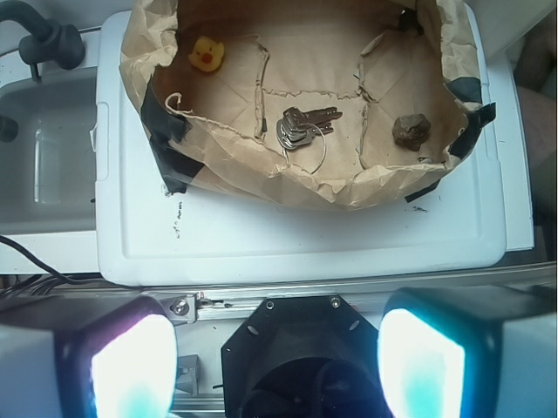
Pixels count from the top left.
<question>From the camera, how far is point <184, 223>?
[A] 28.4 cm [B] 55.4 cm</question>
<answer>A</answer>
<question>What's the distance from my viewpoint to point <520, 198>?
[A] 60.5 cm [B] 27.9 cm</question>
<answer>B</answer>
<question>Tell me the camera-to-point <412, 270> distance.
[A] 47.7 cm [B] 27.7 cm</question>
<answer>B</answer>
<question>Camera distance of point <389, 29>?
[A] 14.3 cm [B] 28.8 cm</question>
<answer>B</answer>
